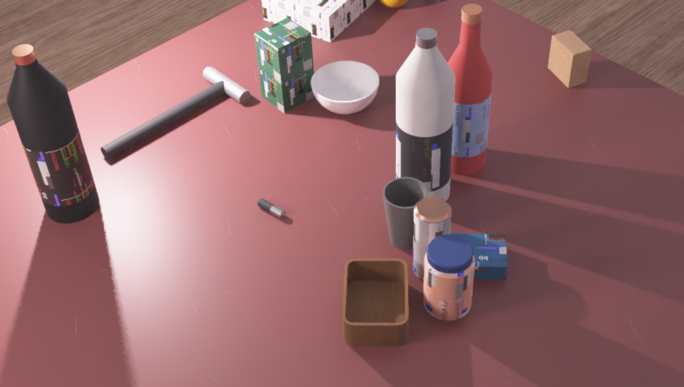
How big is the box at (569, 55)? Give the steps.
Actual span ≈ 9.5 cm
Edge pixels: (565, 84), (573, 32)
Span in pixels = √((573 - 565)² + (84 - 32)²) = 53 px
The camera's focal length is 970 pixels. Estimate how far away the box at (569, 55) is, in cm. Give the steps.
Distance = focal length × actual span / span in pixels = 970 × 9.5 / 53 = 173.9 cm
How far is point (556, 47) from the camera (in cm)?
177.2
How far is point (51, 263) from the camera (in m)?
1.51
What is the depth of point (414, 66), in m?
1.40
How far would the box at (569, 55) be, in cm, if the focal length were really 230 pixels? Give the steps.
Distance = focal length × actual span / span in pixels = 230 × 9.5 / 53 = 41.2 cm
